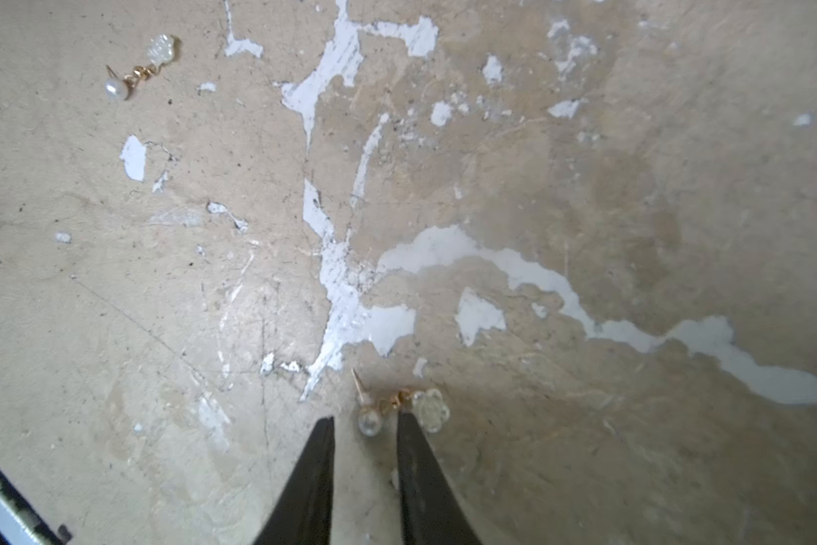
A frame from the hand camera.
Is the earring at (119, 88) at a distance of less than 11 cm from the tips of the gripper fingers?
1) Yes 2) No
Answer:
2
